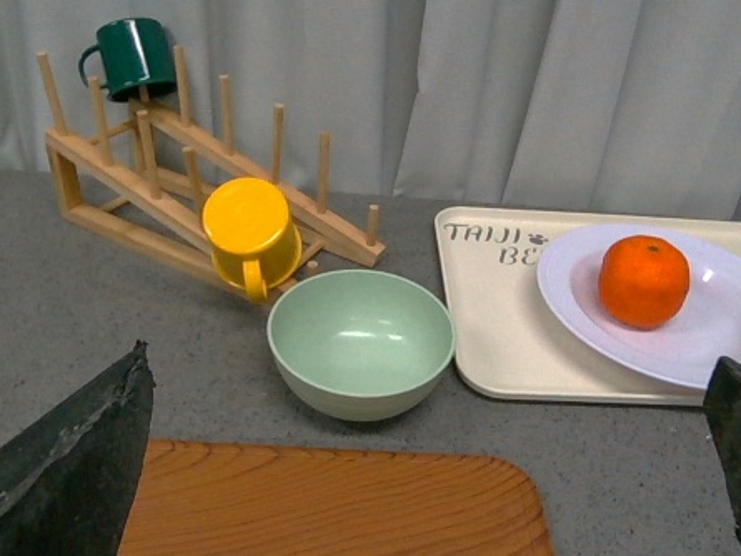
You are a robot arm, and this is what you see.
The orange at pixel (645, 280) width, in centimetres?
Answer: I'd put it at 6.9 centimetres.
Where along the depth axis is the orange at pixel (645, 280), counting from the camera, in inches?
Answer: About 21.2 inches.
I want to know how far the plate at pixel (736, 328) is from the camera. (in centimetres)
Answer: Close to 59.3 centimetres.
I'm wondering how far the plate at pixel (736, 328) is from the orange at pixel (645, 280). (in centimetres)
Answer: Looks like 12.8 centimetres.
